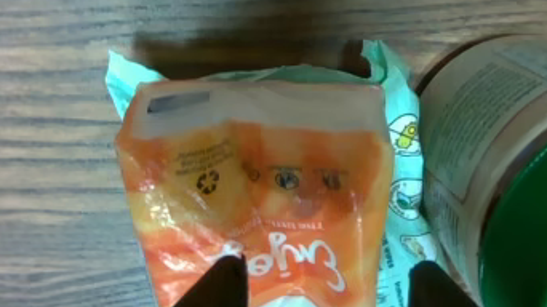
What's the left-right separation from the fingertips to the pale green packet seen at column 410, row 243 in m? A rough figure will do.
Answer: 0.02 metres right
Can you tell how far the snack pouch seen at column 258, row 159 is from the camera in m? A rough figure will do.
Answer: 0.10 metres
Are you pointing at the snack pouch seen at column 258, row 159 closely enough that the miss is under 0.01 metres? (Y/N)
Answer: N
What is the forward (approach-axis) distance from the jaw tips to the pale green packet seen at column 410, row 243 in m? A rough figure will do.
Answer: 0.04 metres
